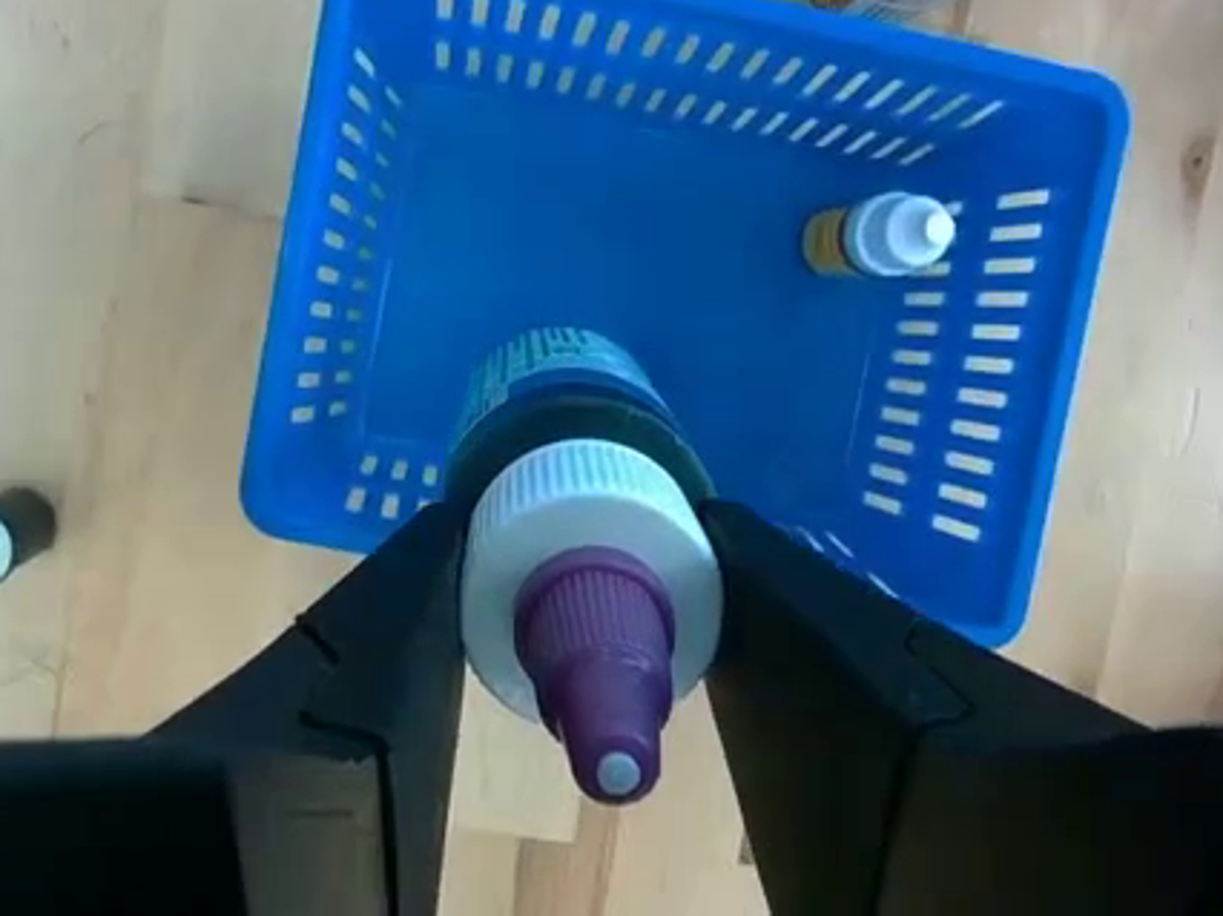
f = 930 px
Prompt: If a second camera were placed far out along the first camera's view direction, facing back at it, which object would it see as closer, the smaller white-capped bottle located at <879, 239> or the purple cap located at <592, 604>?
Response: the smaller white-capped bottle

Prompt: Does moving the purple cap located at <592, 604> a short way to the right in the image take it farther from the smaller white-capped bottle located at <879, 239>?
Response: no

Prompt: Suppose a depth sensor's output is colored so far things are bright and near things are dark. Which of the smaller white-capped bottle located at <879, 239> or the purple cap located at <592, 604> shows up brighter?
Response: the smaller white-capped bottle

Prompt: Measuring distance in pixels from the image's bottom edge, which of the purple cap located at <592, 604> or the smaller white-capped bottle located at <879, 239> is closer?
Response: the purple cap

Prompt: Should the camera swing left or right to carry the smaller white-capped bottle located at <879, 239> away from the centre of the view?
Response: left

